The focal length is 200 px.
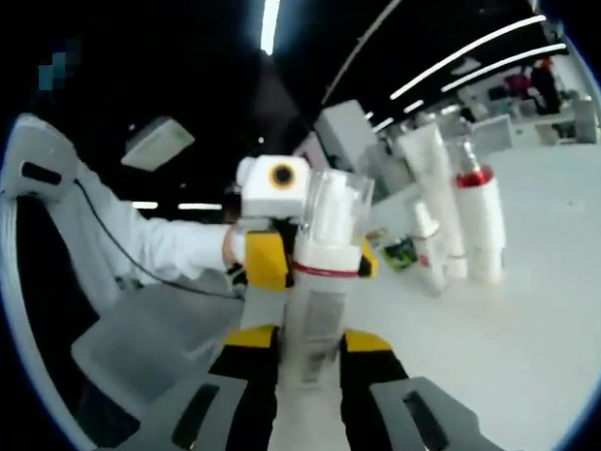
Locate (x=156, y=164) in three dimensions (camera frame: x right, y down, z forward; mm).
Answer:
(-2547, -1098, 2871)

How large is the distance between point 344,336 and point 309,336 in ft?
0.070

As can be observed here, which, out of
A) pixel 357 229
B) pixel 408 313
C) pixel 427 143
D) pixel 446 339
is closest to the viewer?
pixel 357 229

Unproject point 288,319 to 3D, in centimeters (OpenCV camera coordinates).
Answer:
(-0.6, 4.3, 8.8)

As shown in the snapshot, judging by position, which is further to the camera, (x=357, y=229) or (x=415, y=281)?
(x=415, y=281)

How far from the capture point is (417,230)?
0.192 m

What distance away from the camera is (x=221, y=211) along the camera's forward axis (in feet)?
15.390

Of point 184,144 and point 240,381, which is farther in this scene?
point 184,144

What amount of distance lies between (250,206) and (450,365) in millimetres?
238

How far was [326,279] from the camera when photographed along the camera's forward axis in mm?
81

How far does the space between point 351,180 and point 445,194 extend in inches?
6.69

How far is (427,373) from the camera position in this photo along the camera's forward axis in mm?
117

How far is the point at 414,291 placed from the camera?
0.233m

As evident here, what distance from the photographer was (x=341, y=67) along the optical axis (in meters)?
3.033

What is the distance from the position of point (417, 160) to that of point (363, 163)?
13.838 ft

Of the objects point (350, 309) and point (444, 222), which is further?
point (350, 309)

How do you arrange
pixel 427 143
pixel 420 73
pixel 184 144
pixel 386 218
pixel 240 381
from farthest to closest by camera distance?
pixel 420 73 > pixel 184 144 > pixel 386 218 > pixel 427 143 > pixel 240 381

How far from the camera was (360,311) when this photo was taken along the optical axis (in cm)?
25.7

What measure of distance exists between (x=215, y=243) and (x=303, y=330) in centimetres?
23.9

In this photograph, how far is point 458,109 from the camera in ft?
9.543

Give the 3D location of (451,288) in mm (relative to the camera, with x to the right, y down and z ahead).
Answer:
(183, 75, 193)

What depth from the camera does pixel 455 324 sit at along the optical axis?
0.145 meters

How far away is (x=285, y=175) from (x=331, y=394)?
0.731ft
